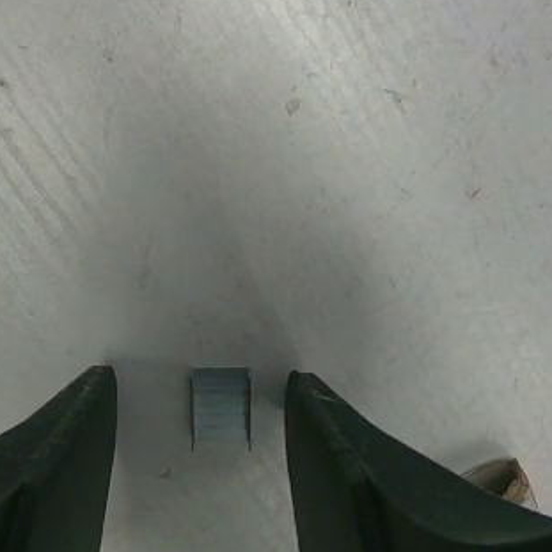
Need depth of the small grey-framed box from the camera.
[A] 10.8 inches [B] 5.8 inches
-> [B] 5.8 inches
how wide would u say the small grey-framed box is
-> 0.5 inches
